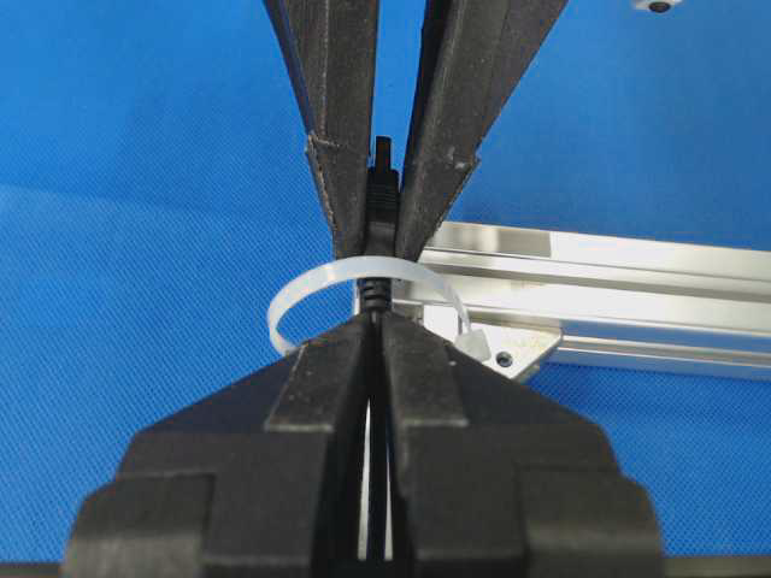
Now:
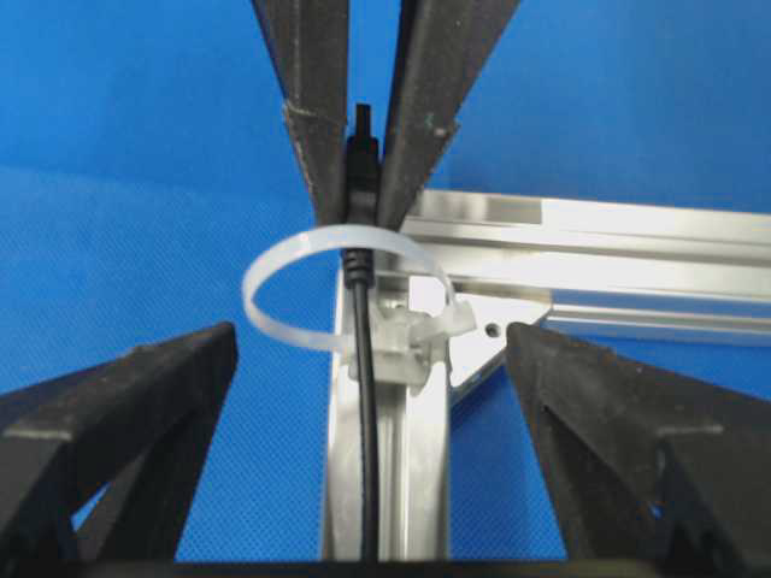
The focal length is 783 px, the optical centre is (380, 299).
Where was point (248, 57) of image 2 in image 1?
[264, 86]
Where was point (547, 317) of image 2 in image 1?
[557, 347]
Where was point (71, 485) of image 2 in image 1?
on the gripper
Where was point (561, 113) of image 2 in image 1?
[567, 149]
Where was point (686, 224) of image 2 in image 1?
[690, 260]
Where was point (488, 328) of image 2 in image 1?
[499, 357]
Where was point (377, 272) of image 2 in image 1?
[394, 301]
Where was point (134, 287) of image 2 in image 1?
[151, 309]
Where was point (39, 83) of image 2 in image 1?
[59, 107]
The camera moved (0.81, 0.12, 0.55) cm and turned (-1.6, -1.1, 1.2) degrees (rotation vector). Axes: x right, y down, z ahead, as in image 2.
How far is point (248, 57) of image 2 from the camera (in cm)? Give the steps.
In image 1: (264, 86)
Lens distortion: small
With the camera's turn undone = (264, 86) rotated by (1.6, 1.1, -1.2) degrees = (274, 65)
Shift in x = 274 − 248 = 26 px
Pixels from centre = 274 − 380 = -106 px
Depth = (focal length × move right − pixels from centre × move ahead) ÷ shift = (783 × 0.81 − (-106) × 0.55) ÷ 26 = (634.23 − (-58.3)) ÷ 26 = 692.53 ÷ 26 = 26.6 cm
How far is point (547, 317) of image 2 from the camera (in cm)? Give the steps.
In image 1: (557, 347)
Lens distortion: small
With the camera's turn undone = (557, 347) rotated by (1.6, 1.1, -1.2) degrees = (573, 321)
Shift in x = 573 − 547 = 26 px
Pixels from centre = 573 − 380 = 193 px
Depth = (focal length × move right − pixels from centre × move ahead) ÷ shift = (783 × 0.81 − 193 × 0.55) ÷ 26 = (634.23 − 106.15) ÷ 26 = 528.08 ÷ 26 = 20.3 cm
